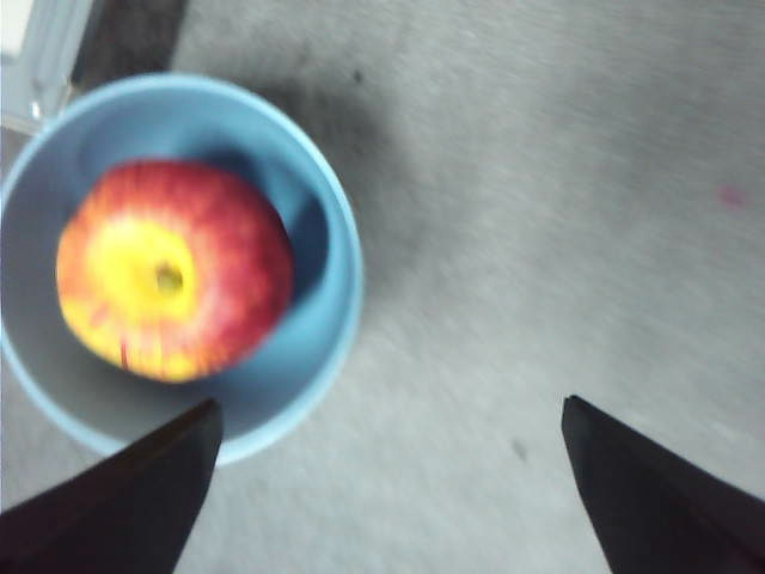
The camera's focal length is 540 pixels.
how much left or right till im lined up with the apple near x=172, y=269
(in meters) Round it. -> I'd say 0.07 meters left.
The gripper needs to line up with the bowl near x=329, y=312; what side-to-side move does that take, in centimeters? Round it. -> Approximately 2 centimeters left.
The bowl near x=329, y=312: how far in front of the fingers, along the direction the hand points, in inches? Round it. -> About 3 inches, forward only.
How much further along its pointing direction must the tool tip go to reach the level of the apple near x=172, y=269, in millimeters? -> About 49 millimeters.
